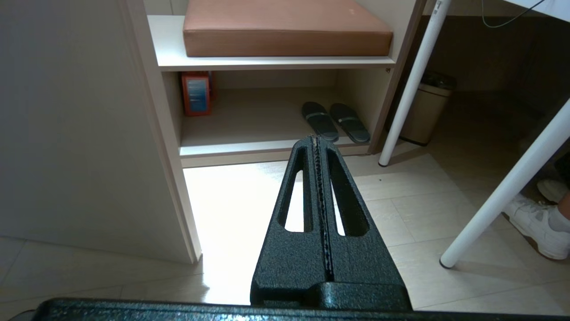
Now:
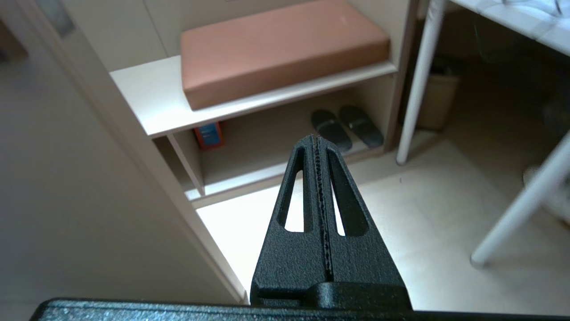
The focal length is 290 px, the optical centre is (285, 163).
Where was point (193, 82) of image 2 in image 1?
[195, 26]
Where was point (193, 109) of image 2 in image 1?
[188, 55]
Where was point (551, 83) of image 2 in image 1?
[527, 124]
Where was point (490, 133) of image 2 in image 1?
[470, 155]
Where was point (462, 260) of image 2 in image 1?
[431, 261]
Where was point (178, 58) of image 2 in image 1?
[183, 16]
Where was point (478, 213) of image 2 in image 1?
[451, 221]
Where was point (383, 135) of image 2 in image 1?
[370, 134]
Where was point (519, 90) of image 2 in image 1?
[499, 125]
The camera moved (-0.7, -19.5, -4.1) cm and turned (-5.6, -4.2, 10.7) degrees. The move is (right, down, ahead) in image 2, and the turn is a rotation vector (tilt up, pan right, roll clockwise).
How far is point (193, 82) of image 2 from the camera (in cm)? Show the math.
Same point in image 1: (195, 26)
Lens distortion: small
Without the rotation = (195, 26) rotated by (5.6, 4.2, -10.7) degrees = (187, 12)
Disparity in y = 12 − 82 = -70 px
Pixels from centre = 12 − 163 = -151 px
Depth = (focal length × move down − pixels from centre × move ahead) ÷ disparity = (290 × (-19.5) − (-151) × (-4.1)) ÷ (-70) = (-5655 − 619.1) ÷ (-70) = -6274.1 ÷ (-70) = 89.6 cm
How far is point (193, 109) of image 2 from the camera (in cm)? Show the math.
Same point in image 1: (188, 55)
Lens distortion: small
Without the rotation = (188, 55) rotated by (5.6, 4.2, -10.7) degrees = (187, 43)
Disparity in y = 43 − 109 = -66 px
Pixels from centre = 43 − 163 = -120 px
Depth = (focal length × move down − pixels from centre × move ahead) ÷ disparity = (290 × (-19.5) − (-120) × (-4.1)) ÷ (-66) = (-5655 − 492) ÷ (-66) = -6147 ÷ (-66) = 93.1 cm
